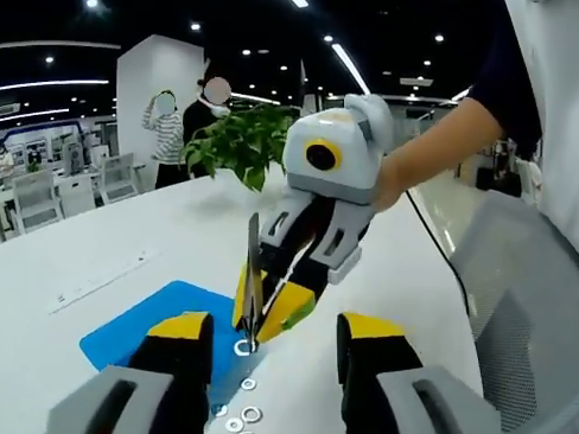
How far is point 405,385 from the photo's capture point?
0.054 m

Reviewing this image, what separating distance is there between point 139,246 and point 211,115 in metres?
1.391

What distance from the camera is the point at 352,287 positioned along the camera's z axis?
0.382m

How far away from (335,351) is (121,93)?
4.178m

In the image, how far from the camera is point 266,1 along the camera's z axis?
7.715 ft

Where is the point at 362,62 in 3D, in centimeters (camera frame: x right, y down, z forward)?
(157.2, -316.8, 431.7)

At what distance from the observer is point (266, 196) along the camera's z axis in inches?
37.48

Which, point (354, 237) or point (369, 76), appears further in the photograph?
point (369, 76)

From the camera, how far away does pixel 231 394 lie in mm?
198

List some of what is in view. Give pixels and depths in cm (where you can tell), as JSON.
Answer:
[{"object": "container", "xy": [144, 327]}, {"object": "washers", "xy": [253, 413], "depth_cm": 17.8}, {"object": "tweezers", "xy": [253, 274]}]

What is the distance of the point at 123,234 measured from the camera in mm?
576

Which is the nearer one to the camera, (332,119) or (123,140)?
(332,119)

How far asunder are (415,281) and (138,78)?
12.507ft

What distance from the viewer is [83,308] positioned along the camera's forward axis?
0.276m

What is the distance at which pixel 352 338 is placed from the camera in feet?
0.290

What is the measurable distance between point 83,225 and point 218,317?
0.694 meters

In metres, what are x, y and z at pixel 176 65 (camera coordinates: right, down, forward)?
(-1.587, -2.140, 2.813)
